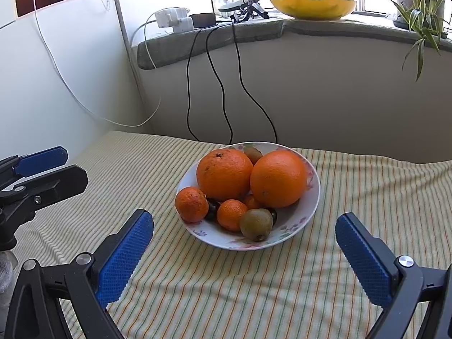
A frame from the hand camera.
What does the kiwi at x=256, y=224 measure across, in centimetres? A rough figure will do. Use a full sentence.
For the kiwi at x=256, y=224, the width is 3 cm.
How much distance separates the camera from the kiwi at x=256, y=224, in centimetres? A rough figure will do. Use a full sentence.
The distance between the lens and the kiwi at x=256, y=224 is 21 cm.
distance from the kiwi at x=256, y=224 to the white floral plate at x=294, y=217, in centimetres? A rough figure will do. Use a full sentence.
Measured point to point, the kiwi at x=256, y=224 and the white floral plate at x=294, y=217 are 5 cm apart.
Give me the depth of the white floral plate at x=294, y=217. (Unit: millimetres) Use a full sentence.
In camera coordinates, the white floral plate at x=294, y=217 has a depth of 232 mm.
